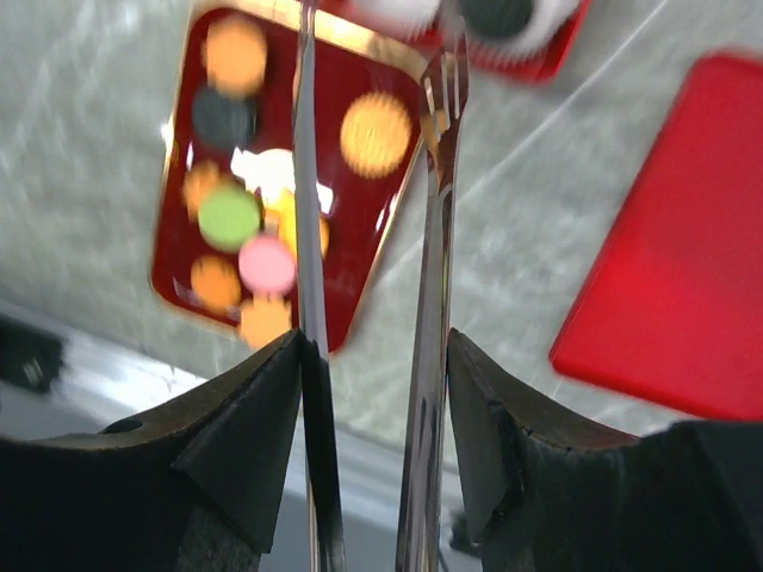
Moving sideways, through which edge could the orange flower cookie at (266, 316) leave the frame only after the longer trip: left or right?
right
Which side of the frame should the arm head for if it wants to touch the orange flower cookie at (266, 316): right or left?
left
